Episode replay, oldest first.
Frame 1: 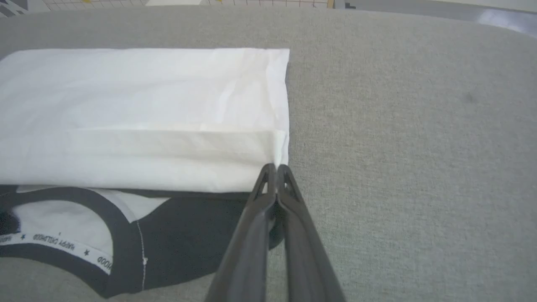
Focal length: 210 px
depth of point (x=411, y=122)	0.189 m
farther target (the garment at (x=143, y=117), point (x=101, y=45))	point (x=101, y=45)
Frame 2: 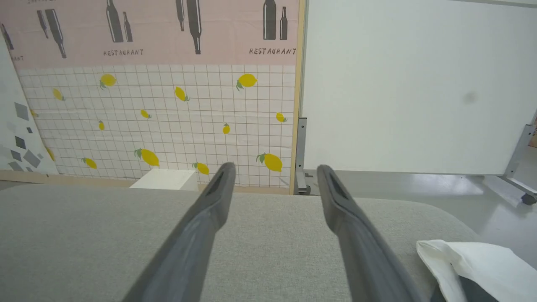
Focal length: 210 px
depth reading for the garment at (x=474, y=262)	0.234 m
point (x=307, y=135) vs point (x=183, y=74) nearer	point (x=183, y=74)
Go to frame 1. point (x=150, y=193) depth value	0.167 m
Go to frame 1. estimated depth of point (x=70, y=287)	0.149 m
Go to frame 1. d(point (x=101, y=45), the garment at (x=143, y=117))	0.188 m
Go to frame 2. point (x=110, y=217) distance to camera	0.367 m
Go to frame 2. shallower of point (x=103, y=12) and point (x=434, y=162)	point (x=103, y=12)
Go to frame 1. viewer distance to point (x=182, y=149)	0.154 m
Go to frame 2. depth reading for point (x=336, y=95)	0.938 m
